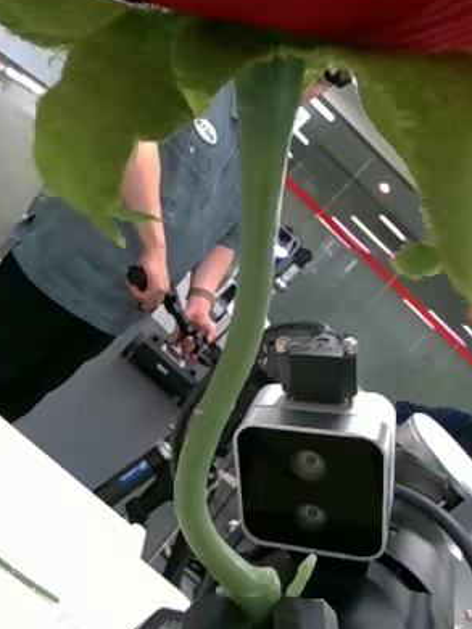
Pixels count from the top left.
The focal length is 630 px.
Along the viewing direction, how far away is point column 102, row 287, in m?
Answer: 1.421m
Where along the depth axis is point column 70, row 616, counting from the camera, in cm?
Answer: 65.6cm
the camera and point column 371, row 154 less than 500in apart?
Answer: yes
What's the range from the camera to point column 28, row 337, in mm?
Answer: 1450mm
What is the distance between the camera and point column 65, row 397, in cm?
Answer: 336.3cm
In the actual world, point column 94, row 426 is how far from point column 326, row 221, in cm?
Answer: 323.1cm
